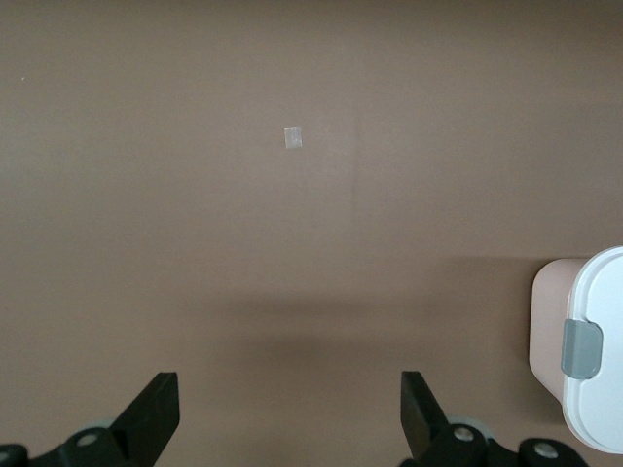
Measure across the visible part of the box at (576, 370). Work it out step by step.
True size: about 21.5 cm
Edge pixels: (576, 260), (576, 436)
Size in the image = 436 - 260 = 176 px
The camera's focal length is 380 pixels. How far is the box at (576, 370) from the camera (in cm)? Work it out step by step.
Distance = focal length * true size / size in the image = 380 * 21.5 / 176 = 46.4 cm
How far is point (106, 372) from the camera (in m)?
0.604
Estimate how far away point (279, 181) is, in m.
0.568
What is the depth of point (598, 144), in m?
0.553
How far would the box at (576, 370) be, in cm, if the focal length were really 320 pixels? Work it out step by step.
Distance = focal length * true size / size in the image = 320 * 21.5 / 176 = 39.1 cm
